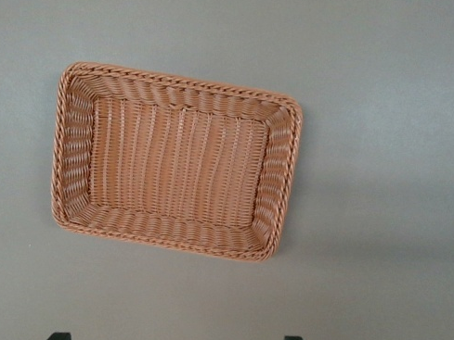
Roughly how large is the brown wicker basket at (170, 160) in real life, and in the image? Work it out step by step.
Actual size ≈ 34.2 cm
Edge pixels: (55, 141), (291, 181)
Size in the image = √((291 - 55)² + (181 - 141)²) = 239 px
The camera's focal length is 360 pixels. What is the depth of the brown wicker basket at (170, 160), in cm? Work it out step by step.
Depth = focal length × actual size / size in the image = 360 × 34.2 / 239 = 51.5 cm
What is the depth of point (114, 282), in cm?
61.7
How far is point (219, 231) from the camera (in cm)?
57.8
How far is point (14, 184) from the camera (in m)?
0.59
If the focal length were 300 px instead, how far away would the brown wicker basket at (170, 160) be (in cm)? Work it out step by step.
Depth = focal length × actual size / size in the image = 300 × 34.2 / 239 = 42.9 cm
